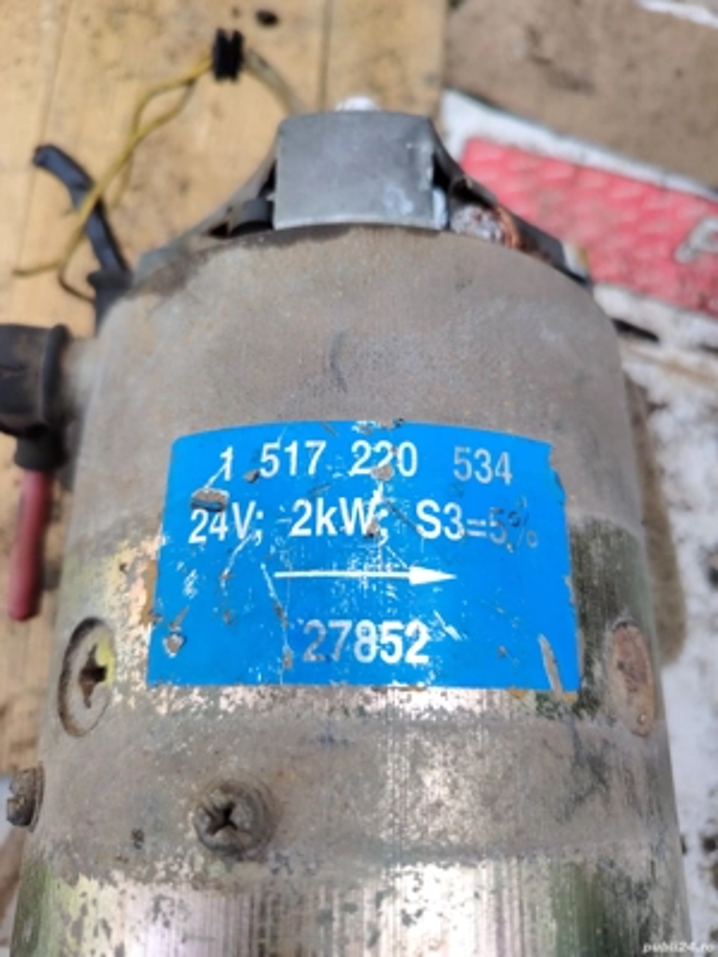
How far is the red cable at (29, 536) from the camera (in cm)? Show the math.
Endpoints: (37, 471), (19, 620)
Real span ≈ 3.2 cm
Apparent span = √((37 − 19)² + (620 − 471)²) = 150 px
Focal length ≈ 660 px
Distance = focal length × real span / apparent span = 660 × 3.2 / 150 = 14.1 cm
